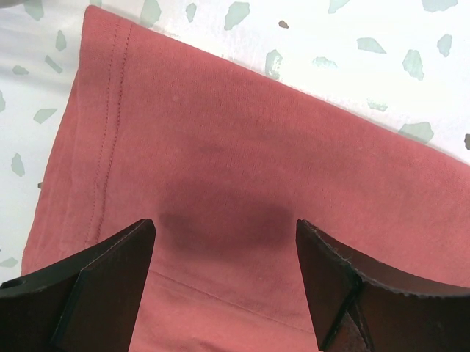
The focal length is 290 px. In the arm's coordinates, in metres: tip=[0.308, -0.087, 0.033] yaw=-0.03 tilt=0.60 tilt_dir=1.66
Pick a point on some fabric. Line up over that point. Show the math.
Fabric: pixel (200, 146)
Going straight down, the gripper lands at: (227, 212)
Error right in the image ~ -0.015 m
Error up in the image ~ 0.039 m
Image right, in the arm's axes = (cos(yaw), sin(yaw)) = (cos(-0.03), sin(-0.03)) = (1.000, -0.030)
Image up, in the arm's axes = (-sin(yaw), cos(yaw)) = (0.030, 1.000)
Move = error right * image right + error up * image up = -0.015 * (1.000, -0.030) + 0.039 * (0.030, 1.000) = (-0.014, 0.039) m
Goal = tip + move = (0.308, -0.087) + (-0.014, 0.039) = (0.294, -0.048) m
Length of the move = sqrt((-0.014)**2 + 0.039**2) = 0.041 m
Lined up already (within 0.02 m)? 0.041 >= 0.02, so no
